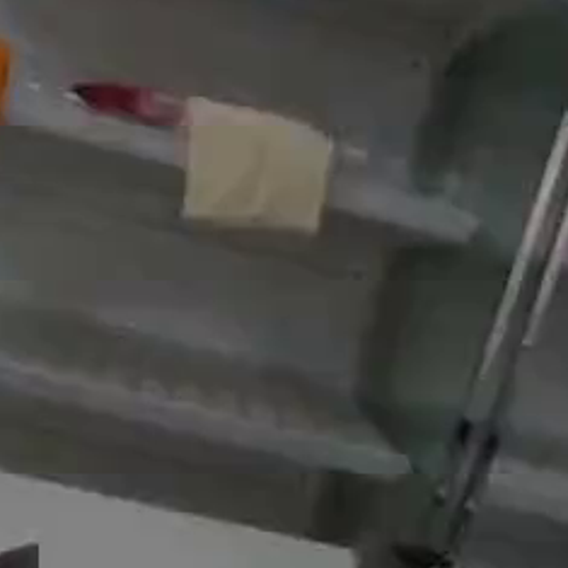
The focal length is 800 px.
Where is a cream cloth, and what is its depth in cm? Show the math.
Position in the image: (257, 155)
Endpoints: (186, 157), (326, 185)
Size in pixels = sqrt((326 - 186)**2 + (185 - 157)**2) = 143 px
Real size ~ 19.6 cm
Distance = focal length * real size / size in pixels = 800 * 19.6 / 143 = 109.7 cm
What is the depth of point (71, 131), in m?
1.089
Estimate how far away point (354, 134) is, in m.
1.469
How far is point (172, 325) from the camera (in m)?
1.531
